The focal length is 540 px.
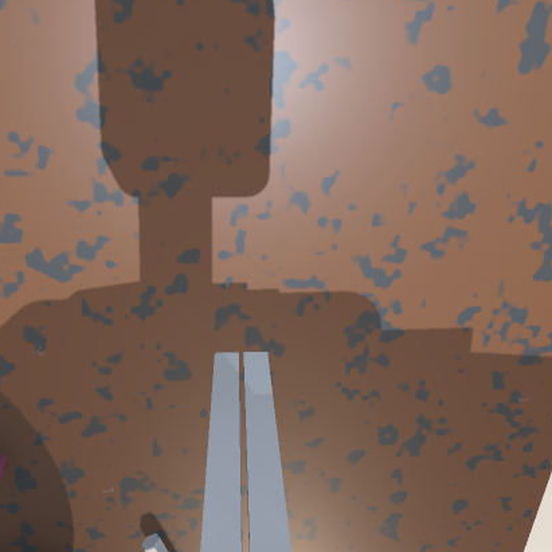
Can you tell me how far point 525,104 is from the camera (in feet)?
0.526

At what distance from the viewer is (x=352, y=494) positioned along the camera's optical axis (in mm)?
206

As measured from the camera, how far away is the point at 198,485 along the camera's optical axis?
0.198 meters

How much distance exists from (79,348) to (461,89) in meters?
0.142

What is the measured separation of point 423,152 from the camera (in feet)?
0.533

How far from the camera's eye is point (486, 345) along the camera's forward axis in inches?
7.41

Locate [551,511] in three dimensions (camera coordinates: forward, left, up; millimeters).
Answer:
(219, -108, -93)

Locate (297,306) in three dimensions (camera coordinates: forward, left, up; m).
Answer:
(0.176, -0.007, -0.010)

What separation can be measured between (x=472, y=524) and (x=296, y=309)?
0.118 metres

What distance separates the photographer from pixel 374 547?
0.217 metres

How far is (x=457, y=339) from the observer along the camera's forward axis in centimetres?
18.6

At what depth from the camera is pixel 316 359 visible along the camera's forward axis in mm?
184

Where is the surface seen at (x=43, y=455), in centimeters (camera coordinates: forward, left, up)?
(18.8, 8.3, -6.4)

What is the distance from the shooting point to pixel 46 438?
0.185 m
